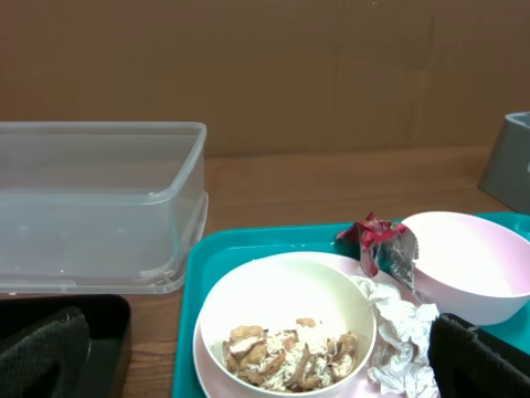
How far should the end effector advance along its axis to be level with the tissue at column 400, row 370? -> 3.6 inches
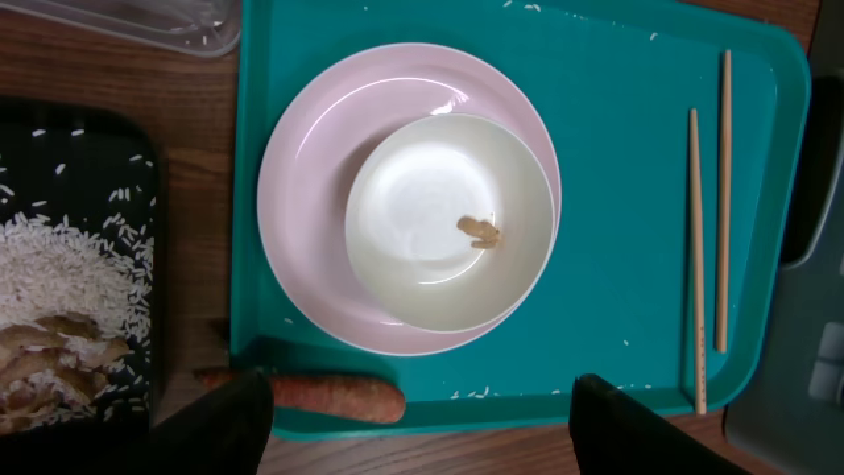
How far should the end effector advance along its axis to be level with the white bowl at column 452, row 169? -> 7.6 inches
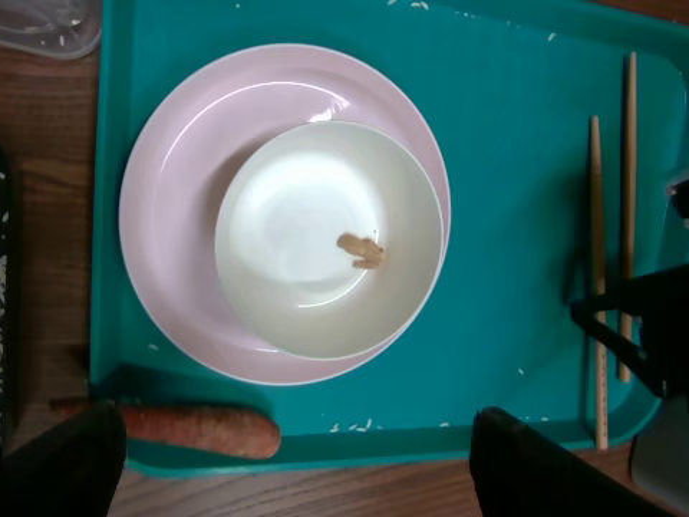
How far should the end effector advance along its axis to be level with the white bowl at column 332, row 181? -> 7.6 inches
